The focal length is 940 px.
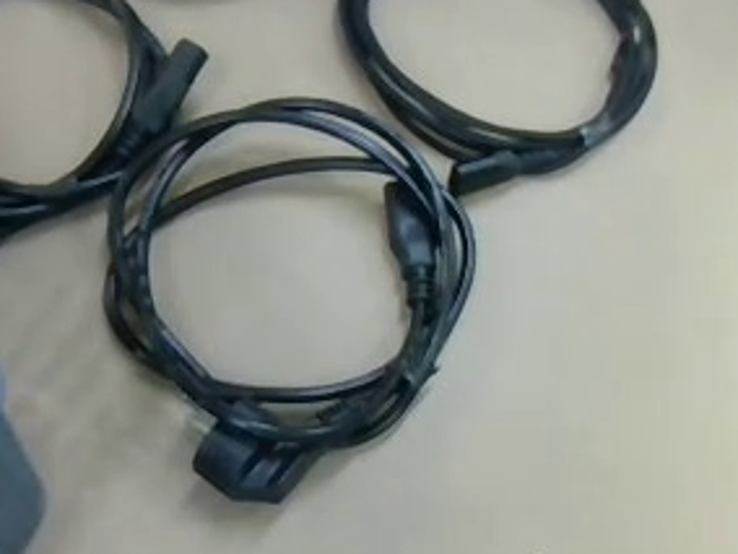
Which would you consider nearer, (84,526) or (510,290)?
(84,526)

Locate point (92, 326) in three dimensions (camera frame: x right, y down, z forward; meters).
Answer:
(-0.119, 0.020, 0.394)

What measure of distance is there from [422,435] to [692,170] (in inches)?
8.13

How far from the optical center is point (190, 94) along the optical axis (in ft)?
1.480

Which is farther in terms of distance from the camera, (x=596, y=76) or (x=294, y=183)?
(x=596, y=76)

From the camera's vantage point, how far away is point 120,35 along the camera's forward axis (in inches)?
18.27

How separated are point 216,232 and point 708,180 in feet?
0.822

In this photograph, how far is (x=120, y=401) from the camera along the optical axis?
0.381 meters

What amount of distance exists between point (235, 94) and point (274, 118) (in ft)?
0.132

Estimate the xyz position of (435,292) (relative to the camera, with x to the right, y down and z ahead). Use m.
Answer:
(0.028, 0.006, 0.403)

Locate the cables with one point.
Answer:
[279,263]

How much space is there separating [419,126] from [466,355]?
0.383 feet

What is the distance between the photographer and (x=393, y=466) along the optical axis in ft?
1.259

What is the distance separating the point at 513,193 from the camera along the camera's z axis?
44.9cm

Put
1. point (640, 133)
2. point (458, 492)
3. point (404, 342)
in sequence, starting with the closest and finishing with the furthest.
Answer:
1. point (458, 492)
2. point (404, 342)
3. point (640, 133)

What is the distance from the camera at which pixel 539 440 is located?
15.62 inches

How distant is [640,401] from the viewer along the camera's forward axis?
0.411 meters

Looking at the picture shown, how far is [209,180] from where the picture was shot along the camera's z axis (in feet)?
1.393
